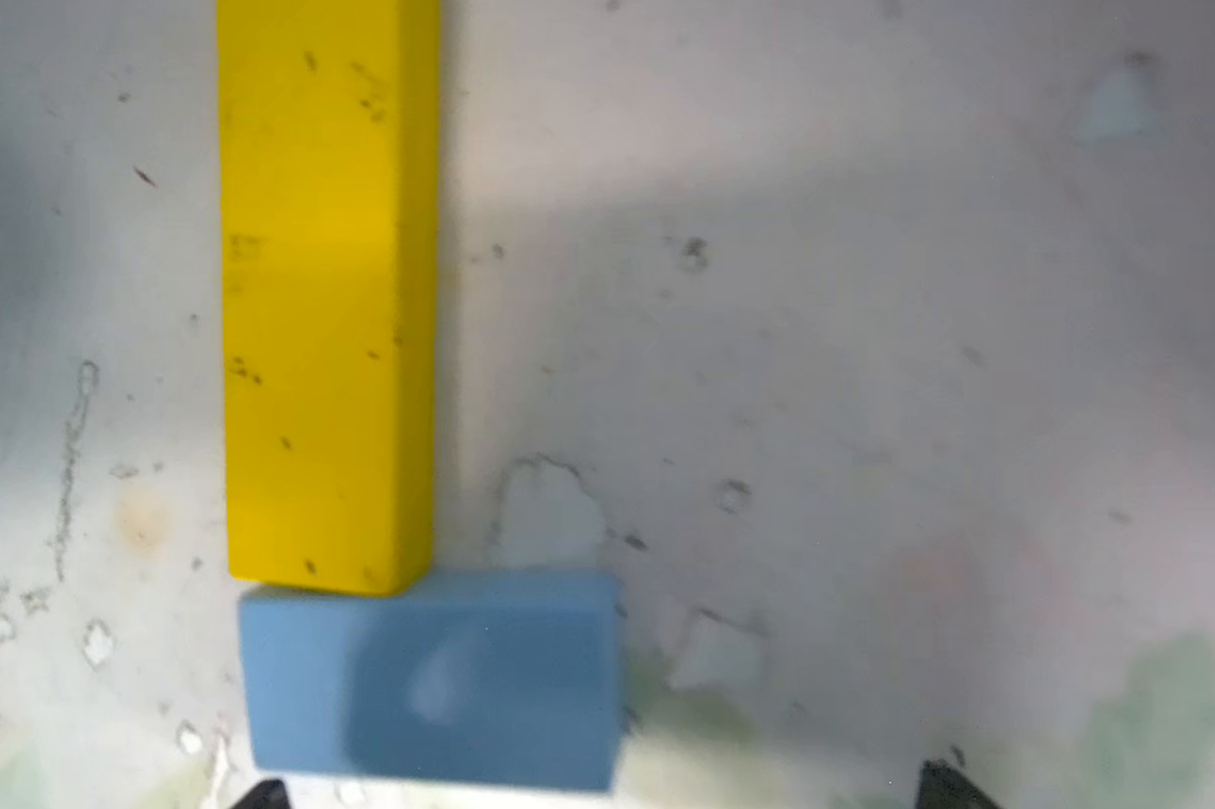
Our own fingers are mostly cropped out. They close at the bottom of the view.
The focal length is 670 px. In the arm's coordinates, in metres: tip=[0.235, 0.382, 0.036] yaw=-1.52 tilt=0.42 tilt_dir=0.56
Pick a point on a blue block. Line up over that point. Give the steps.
Blue block: at (455, 680)
Where the gripper would land: (593, 778)
Offset right in the picture: about -0.021 m
Offset up in the picture: about 0.012 m
Picture right, in the arm's axes = (cos(yaw), sin(yaw)) = (cos(-1.52), sin(-1.52)) = (0.051, -0.999)
Picture up, in the arm's axes = (-sin(yaw), cos(yaw)) = (0.999, 0.051)
Move = offset right * picture right + offset up * picture up = -0.021 * (0.051, -0.999) + 0.012 * (0.999, 0.051) = (0.011, 0.022) m
Goal = tip + move = (0.235, 0.382) + (0.011, 0.022) = (0.246, 0.404) m
Distance to move = sqrt(0.011^2 + 0.022^2) = 0.025 m
Lined up before the move (within 0.02 m)? 0.025 >= 0.02, so no
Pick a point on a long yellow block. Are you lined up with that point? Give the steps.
Long yellow block: at (329, 1)
Where the gripper would land: (593, 778)
Offset right in the picture: about -0.039 m
Offset up in the picture: about 0.103 m
Picture right, in the arm's axes = (cos(yaw), sin(yaw)) = (cos(-1.52), sin(-1.52)) = (0.051, -0.999)
Picture up, in the arm's axes = (-sin(yaw), cos(yaw)) = (0.999, 0.051)
Move = offset right * picture right + offset up * picture up = -0.039 * (0.051, -0.999) + 0.103 * (0.999, 0.051) = (0.101, 0.044) m
Goal = tip + move = (0.235, 0.382) + (0.101, 0.044) = (0.336, 0.426) m
Distance to move = sqrt(0.101^2 + 0.044^2) = 0.110 m
Lined up (within 0.02 m)? 0.110 >= 0.02, so no
